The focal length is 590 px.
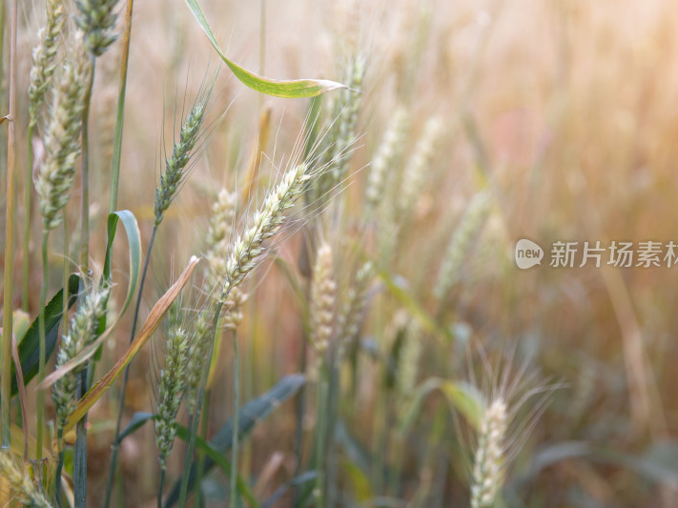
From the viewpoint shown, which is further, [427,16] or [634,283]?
[634,283]

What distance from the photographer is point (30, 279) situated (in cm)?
84

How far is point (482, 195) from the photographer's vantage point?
1004 millimetres

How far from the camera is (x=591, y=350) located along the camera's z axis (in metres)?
1.51

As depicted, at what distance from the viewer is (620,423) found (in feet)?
4.70

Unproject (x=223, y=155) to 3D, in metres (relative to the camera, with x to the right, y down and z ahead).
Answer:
(-0.28, -0.24, 1.45)

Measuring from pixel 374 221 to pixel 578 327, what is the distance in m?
0.86

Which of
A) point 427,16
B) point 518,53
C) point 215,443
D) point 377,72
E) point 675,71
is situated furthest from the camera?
point 518,53

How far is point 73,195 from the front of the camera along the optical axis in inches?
39.9

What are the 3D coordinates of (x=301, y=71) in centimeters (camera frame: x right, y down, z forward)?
(-7, -35, 111)

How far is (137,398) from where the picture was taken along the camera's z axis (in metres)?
1.13

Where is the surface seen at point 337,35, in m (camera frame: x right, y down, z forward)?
(0.00, -0.29, 0.77)

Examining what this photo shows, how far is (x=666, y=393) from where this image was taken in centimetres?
153

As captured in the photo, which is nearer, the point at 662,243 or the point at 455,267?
the point at 455,267

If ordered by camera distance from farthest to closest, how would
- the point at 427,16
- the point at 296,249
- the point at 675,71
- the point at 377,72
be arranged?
the point at 675,71 > the point at 296,249 > the point at 427,16 > the point at 377,72

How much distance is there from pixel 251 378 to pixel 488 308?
0.79 m

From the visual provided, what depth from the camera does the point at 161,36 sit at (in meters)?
1.67

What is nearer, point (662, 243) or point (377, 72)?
point (377, 72)

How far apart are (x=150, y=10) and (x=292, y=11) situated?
0.50 meters

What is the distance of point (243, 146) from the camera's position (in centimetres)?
102

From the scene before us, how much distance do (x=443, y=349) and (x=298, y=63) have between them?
631 mm

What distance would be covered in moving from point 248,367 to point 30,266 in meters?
0.35

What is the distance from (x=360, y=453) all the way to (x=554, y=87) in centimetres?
108
